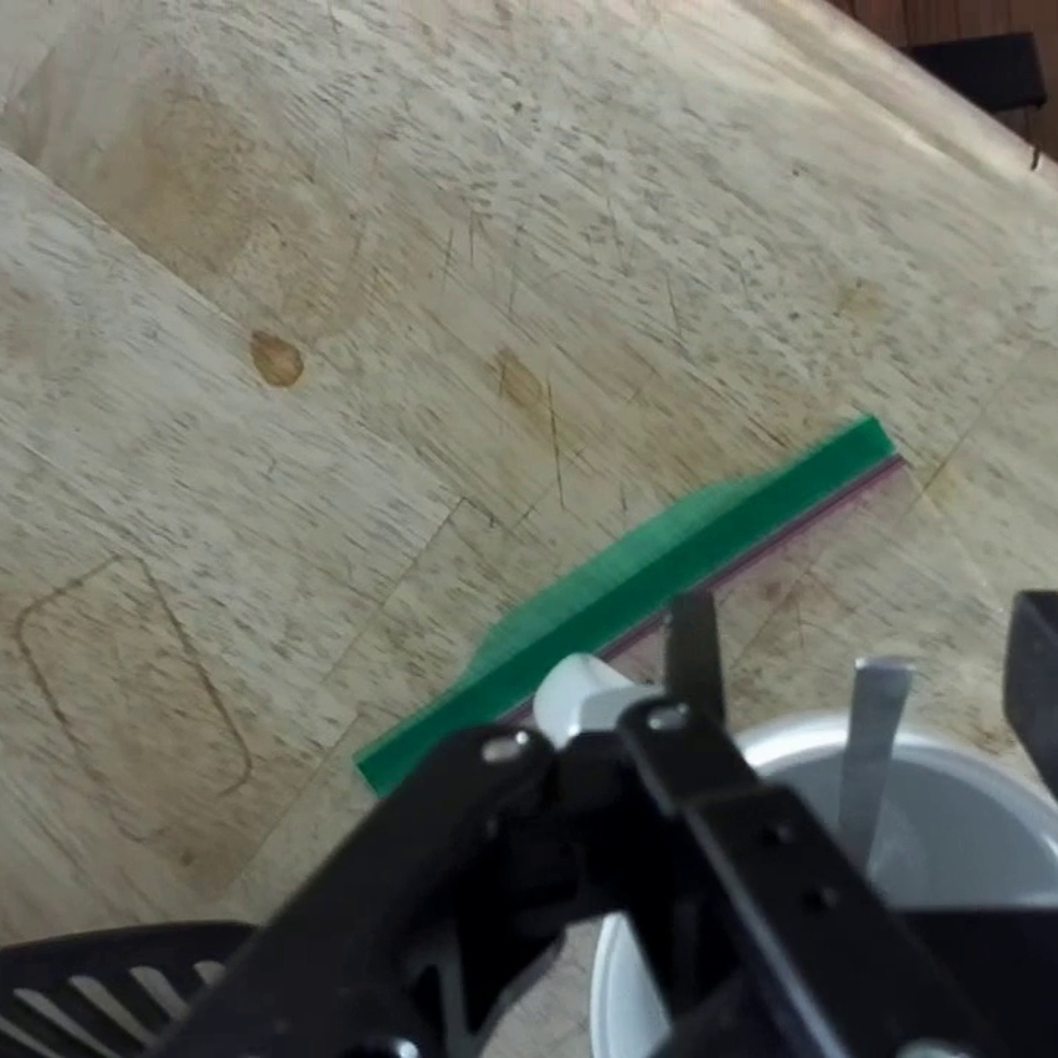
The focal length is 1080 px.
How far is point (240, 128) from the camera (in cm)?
30.1
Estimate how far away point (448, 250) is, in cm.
29.6
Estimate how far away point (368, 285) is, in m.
0.297
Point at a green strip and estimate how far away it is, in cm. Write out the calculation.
Location: (695, 538)
Edge pixels: (357, 761), (875, 419)
Span in pixels = √((875 − 357)² + (761 − 419)²) = 621 px
Real span ≈ 16.5 cm
Distance from the camera = focal length × real span / span in pixels = 1080 × 16.5 / 621 = 28.7 cm
